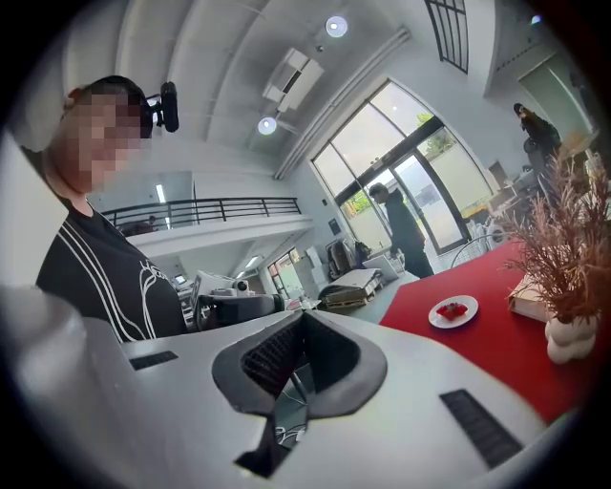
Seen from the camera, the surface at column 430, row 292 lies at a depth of 50.1 centimetres.
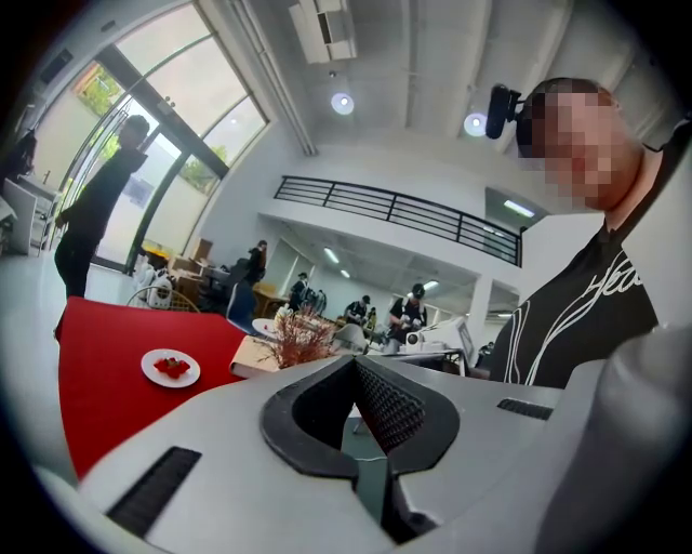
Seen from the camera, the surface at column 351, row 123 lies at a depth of 411.4 centimetres.
